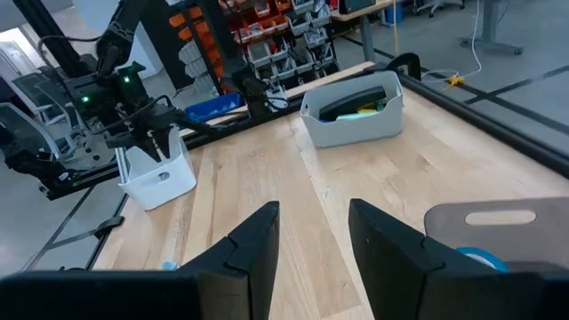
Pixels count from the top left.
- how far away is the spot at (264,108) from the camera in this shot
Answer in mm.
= 785
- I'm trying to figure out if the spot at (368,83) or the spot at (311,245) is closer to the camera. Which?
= spot at (311,245)
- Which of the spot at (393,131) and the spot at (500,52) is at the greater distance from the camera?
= spot at (500,52)
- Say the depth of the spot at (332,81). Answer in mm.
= 867
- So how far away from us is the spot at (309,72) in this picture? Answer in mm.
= 2403
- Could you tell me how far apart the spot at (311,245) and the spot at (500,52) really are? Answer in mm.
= 3143
